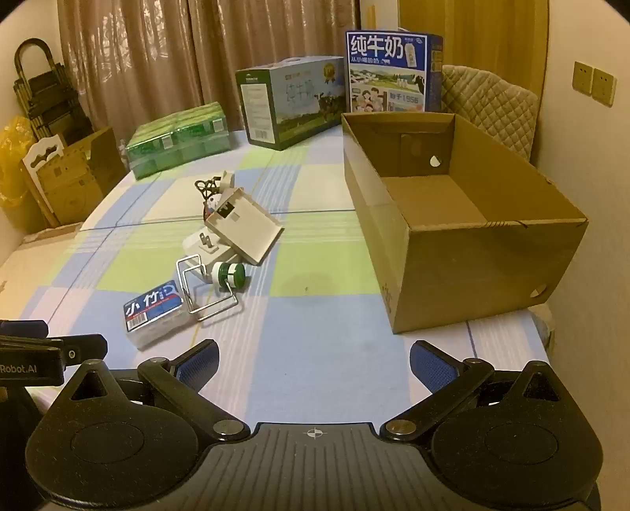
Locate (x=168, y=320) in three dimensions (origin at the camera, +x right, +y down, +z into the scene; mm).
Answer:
(-161, 54, 297)

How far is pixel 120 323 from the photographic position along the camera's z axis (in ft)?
1.05

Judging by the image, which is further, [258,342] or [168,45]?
[168,45]

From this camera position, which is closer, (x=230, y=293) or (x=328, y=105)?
(x=230, y=293)

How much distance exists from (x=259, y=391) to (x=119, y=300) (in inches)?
9.99

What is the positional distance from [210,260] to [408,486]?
350 mm

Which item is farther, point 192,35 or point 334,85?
point 192,35

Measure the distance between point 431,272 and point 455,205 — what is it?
0.28 metres

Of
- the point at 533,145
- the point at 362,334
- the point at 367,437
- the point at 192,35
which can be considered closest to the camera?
the point at 367,437

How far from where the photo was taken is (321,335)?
0.974 ft

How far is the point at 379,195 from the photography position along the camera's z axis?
0.26 m

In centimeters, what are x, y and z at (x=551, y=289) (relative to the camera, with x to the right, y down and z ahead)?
(27.8, 2.0, 26.1)

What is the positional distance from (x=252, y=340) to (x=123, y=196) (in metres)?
0.55

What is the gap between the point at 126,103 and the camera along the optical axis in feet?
4.42

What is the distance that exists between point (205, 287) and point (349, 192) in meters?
0.28

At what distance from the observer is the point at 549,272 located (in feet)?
0.79

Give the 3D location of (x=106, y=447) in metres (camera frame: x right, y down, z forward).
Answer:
(-0.042, 0.036, 0.041)

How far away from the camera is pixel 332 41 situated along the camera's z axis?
120.9cm

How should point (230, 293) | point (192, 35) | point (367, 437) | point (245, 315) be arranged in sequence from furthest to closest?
point (192, 35) > point (230, 293) > point (245, 315) > point (367, 437)

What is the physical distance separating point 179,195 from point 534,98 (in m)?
1.00

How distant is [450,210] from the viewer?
1.427ft

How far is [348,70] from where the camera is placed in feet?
2.05

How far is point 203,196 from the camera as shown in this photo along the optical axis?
0.48 m
